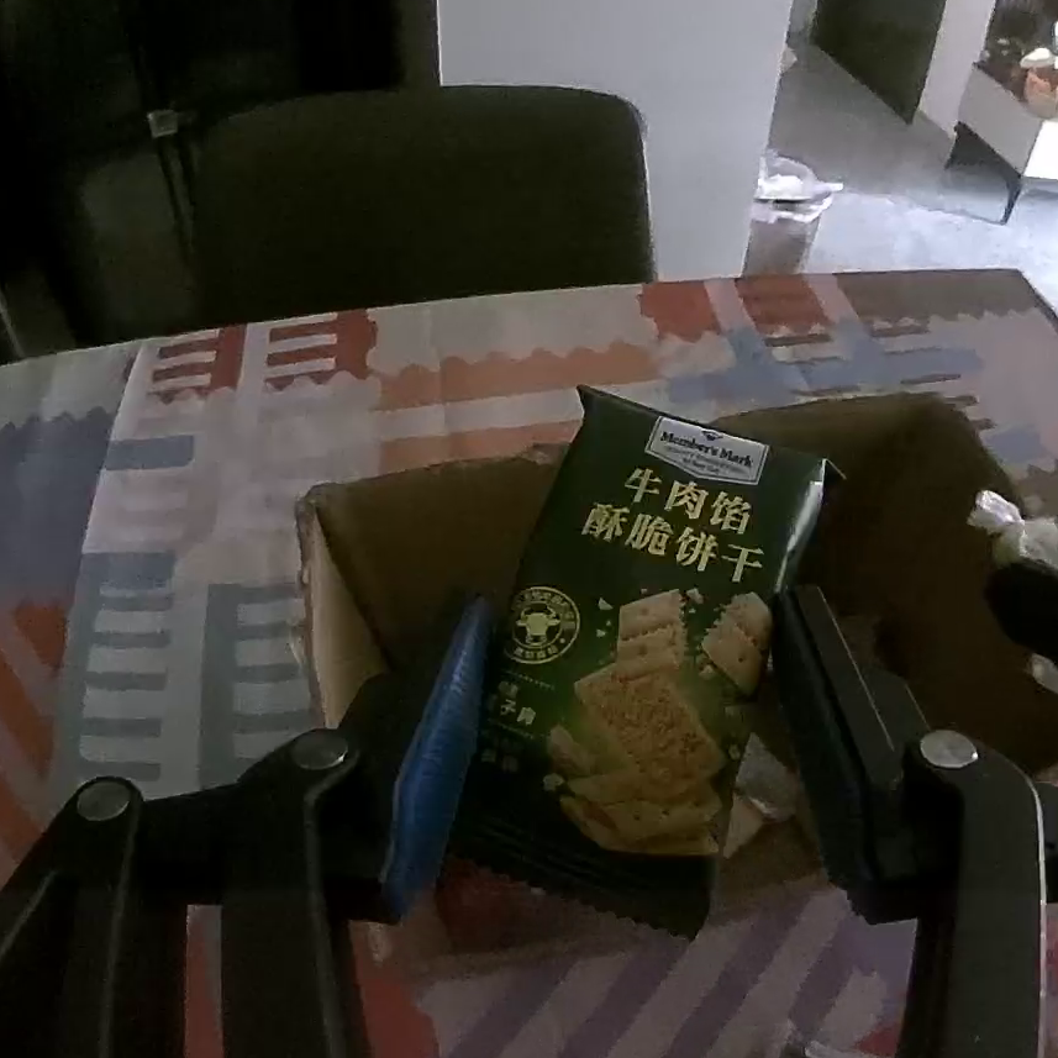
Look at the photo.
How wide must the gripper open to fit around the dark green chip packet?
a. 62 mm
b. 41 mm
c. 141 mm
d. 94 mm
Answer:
b. 41 mm
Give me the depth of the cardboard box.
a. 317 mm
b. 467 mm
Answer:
a. 317 mm
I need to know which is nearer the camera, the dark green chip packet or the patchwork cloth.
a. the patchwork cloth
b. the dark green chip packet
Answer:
b. the dark green chip packet
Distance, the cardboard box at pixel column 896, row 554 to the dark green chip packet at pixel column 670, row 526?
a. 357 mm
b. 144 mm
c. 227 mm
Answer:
c. 227 mm
